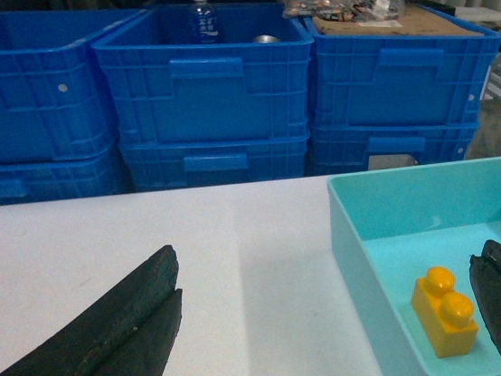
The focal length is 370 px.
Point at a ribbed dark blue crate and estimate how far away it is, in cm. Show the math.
Location: (187, 165)
Edges: (129, 168), (304, 159)
Size in the image = √((304 - 129)² + (168 - 159)²) = 175 px
True size ≈ 29.2 cm
Depth = focal length · true size / size in the image = 370 · 29.2 / 175 = 61.7 cm
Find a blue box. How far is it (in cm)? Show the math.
Location: (179, 91)
Edges: (107, 77), (307, 69)
Size in the image = √((307 - 107)² + (77 - 69)²) = 200 px
True size ≈ 29.2 cm
Depth = focal length · true size / size in the image = 370 · 29.2 / 200 = 54.0 cm
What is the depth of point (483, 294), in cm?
10.2
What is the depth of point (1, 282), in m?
0.418
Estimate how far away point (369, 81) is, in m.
0.616
